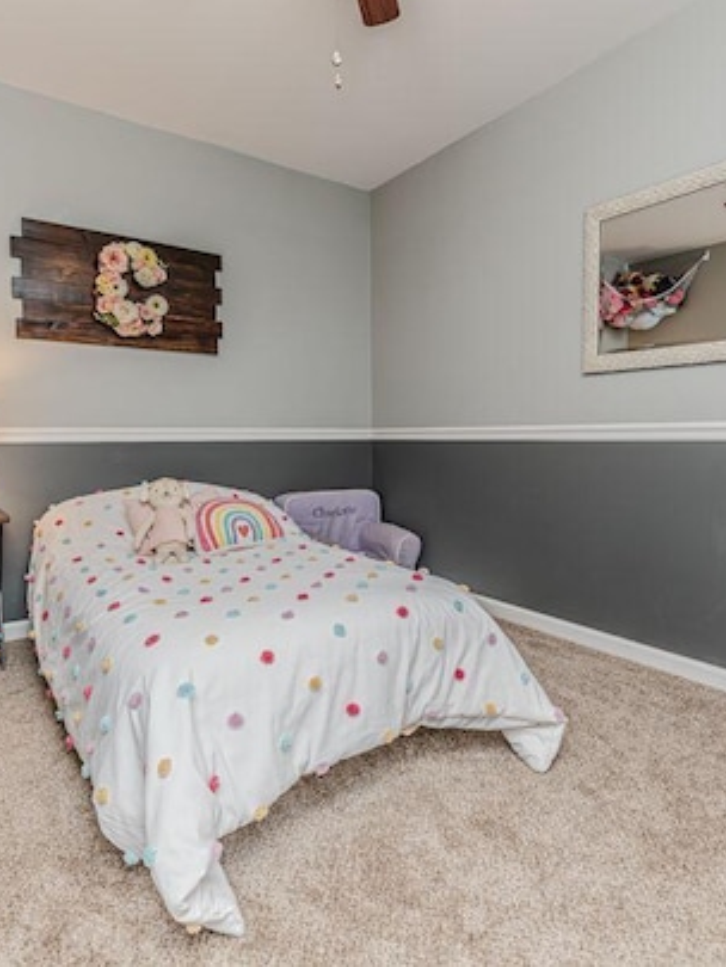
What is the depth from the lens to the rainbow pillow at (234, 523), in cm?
239.3
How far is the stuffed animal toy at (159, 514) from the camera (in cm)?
229.6
